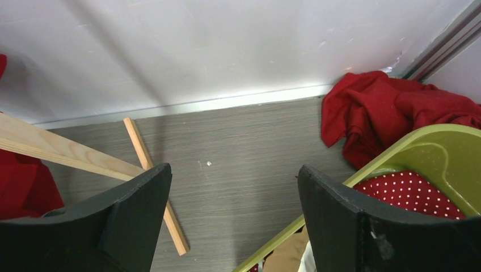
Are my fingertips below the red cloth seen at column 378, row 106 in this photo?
yes
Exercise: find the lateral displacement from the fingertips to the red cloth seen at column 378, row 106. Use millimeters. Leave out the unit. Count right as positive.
229
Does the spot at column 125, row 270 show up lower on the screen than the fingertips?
yes
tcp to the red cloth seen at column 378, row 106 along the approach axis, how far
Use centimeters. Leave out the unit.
20.9
